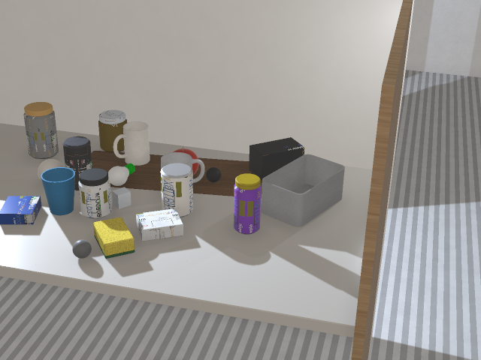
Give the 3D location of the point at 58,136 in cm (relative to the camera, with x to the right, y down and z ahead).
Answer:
(-52.5, -12.5, 210.6)

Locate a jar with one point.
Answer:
(111, 130)

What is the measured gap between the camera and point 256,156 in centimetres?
187.2

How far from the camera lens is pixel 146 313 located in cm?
264.1

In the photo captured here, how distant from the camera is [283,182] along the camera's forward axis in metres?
1.775

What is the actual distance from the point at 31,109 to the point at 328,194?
0.814 meters

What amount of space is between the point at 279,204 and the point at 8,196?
0.639 m

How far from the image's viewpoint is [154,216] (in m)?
1.649

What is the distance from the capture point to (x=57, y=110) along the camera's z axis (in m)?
2.436

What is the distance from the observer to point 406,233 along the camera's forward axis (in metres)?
3.171

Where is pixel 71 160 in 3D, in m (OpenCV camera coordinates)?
(-0.410, -0.047, 1.771)

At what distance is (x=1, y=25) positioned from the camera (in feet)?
7.693

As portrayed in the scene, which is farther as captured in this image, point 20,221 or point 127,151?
point 127,151

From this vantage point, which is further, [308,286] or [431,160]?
[431,160]

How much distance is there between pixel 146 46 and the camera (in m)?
2.252

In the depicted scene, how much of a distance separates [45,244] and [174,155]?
0.394m

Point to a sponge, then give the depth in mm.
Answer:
(113,238), 1550 mm

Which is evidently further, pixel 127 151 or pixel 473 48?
pixel 473 48

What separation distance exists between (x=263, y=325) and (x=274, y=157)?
93.1 centimetres
